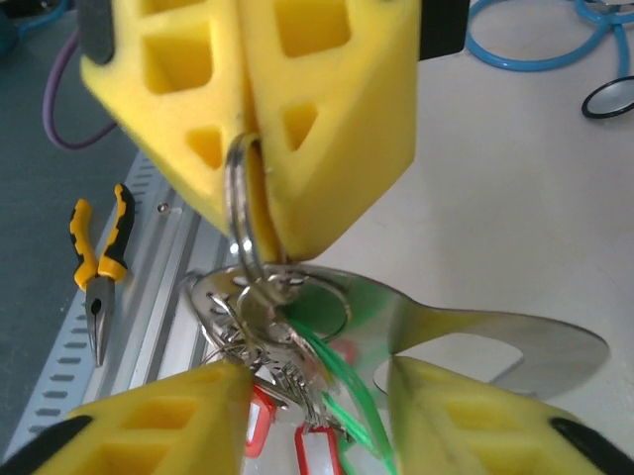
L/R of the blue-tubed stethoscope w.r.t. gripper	right
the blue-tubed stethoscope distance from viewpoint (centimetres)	31.2
